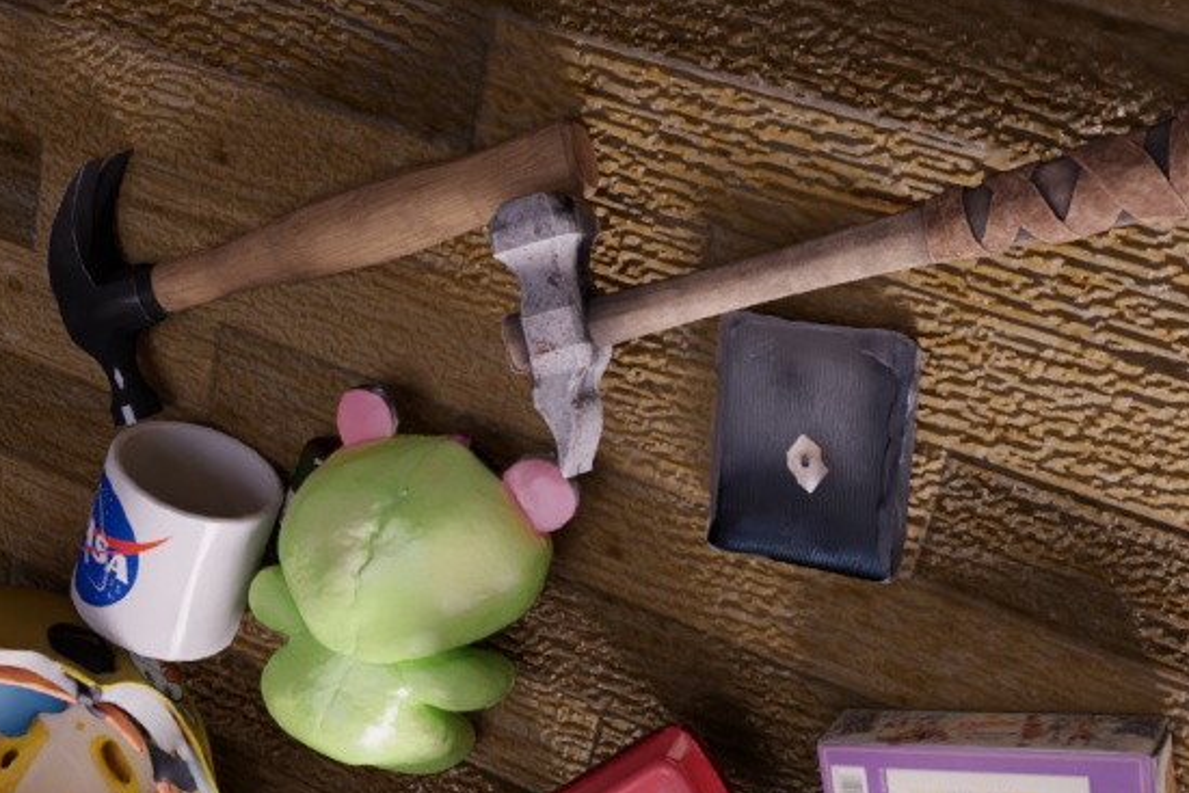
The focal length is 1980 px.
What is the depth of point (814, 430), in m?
0.854
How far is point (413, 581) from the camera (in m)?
0.920
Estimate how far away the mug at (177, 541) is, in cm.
104.3
